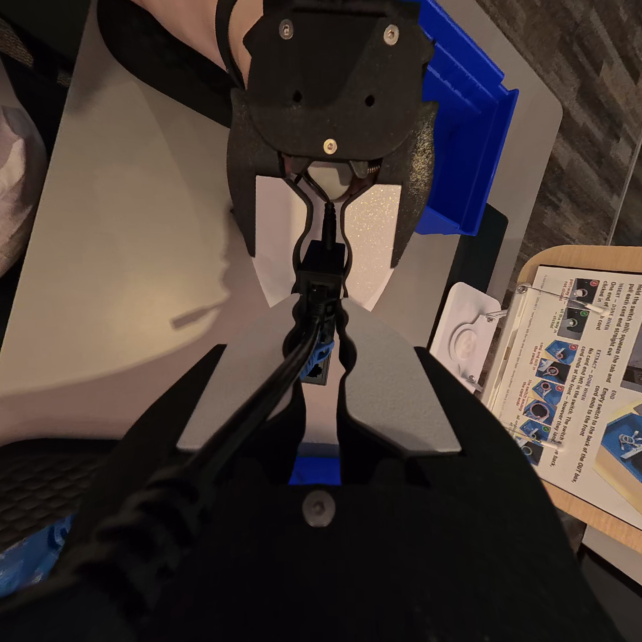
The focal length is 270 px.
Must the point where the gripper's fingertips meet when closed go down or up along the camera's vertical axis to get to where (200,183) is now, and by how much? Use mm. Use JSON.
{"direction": "up", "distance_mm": 158}

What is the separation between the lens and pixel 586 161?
1901 millimetres

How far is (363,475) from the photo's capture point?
0.394 metres

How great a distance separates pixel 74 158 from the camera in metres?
0.280

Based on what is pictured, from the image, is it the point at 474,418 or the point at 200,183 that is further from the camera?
the point at 200,183

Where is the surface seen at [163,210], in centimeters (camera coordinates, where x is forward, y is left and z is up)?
(31.8, 18.6, 13.0)

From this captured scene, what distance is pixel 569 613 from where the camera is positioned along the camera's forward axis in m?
0.040

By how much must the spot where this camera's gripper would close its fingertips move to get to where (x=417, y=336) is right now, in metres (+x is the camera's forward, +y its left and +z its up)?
(0.366, -0.182, -0.040)

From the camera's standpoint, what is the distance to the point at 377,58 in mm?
106

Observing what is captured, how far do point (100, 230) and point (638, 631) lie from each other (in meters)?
1.298

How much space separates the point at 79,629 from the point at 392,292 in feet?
1.544

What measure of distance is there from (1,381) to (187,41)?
0.376 m

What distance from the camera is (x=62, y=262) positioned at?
11.35 inches

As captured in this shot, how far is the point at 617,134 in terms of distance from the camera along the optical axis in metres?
2.017

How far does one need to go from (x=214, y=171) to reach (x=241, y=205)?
0.253 metres

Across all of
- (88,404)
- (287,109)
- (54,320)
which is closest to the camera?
(287,109)

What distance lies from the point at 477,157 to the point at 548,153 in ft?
1.076

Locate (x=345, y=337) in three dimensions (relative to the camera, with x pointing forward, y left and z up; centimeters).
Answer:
(9.9, -0.9, -0.6)

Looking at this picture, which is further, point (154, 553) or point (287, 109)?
point (287, 109)

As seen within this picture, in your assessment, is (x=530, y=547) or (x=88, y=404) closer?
(x=530, y=547)

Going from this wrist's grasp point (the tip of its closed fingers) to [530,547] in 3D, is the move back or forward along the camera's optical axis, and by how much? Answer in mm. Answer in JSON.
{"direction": "back", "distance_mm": 95}

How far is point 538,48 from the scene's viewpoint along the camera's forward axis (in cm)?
154.5

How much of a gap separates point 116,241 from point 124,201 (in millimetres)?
46

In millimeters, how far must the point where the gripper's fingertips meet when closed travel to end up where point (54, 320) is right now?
326

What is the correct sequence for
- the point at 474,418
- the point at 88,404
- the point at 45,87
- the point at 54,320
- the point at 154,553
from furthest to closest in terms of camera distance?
the point at 45,87 → the point at 88,404 → the point at 54,320 → the point at 474,418 → the point at 154,553

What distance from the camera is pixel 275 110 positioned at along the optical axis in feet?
0.377

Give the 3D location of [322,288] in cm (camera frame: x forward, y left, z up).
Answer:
(14.1, -0.1, 1.7)
